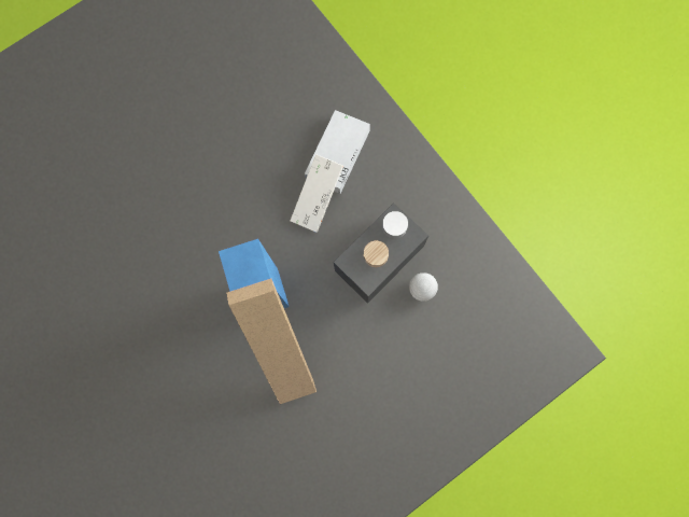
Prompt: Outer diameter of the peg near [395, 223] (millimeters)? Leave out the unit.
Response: 33

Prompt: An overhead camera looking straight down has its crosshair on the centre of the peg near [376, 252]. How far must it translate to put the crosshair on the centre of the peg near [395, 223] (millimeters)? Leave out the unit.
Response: 47

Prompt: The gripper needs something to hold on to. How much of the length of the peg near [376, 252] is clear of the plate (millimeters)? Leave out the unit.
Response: 15

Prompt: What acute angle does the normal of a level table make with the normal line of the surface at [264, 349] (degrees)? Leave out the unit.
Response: 59

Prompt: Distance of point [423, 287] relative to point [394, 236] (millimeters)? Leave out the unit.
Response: 84

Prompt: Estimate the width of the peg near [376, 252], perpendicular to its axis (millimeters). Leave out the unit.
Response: 33

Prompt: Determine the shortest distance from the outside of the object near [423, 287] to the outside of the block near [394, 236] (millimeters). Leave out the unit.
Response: 21

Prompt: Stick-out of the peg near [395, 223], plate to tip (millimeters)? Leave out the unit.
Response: 19

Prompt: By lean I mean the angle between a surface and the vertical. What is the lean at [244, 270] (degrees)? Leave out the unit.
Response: 90

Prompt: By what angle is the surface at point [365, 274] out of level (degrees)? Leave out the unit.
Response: 0

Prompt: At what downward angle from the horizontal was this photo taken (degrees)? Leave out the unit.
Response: 78

